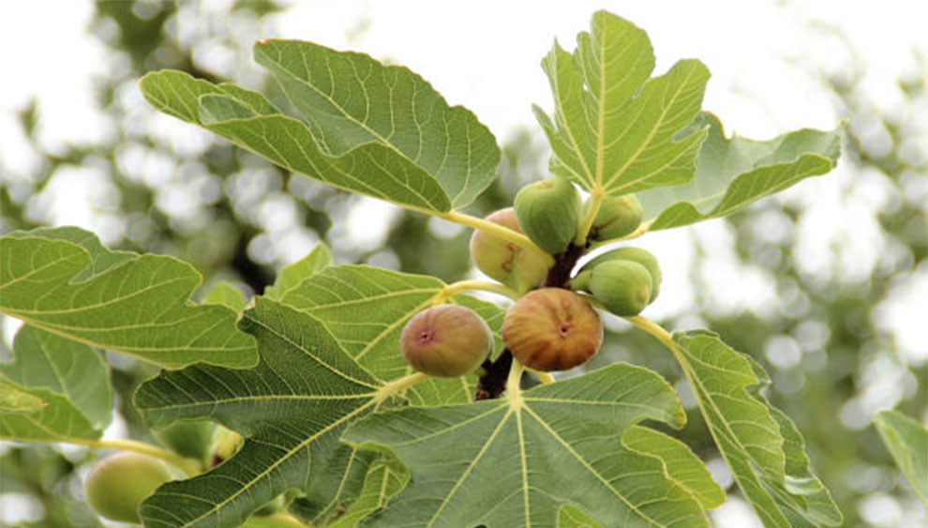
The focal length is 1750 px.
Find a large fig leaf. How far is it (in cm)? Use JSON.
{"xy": [345, 125], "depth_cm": 74.6}
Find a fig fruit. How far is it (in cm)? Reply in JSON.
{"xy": [552, 329], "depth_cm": 70.6}
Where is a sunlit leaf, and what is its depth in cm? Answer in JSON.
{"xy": [740, 173], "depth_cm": 83.7}
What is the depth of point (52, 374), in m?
0.90
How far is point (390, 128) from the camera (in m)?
0.75
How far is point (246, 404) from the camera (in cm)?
73.1
